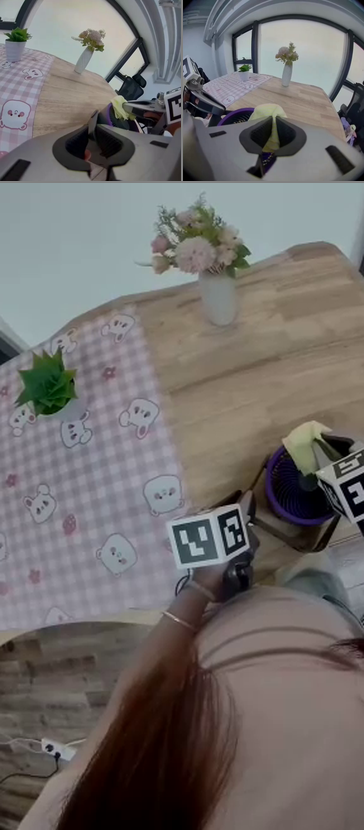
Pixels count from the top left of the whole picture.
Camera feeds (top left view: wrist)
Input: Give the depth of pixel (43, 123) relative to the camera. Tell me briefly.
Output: 116 mm from the camera.
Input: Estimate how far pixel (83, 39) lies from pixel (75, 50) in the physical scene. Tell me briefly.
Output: Best guess: 608 mm.
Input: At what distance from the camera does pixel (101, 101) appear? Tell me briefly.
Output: Maybe 332 mm.
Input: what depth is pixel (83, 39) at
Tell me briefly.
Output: Pixel (83, 39) sits about 322 mm away.
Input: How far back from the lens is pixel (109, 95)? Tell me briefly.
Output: Looks like 469 mm.
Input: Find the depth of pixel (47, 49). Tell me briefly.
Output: Roughly 688 mm from the viewpoint.
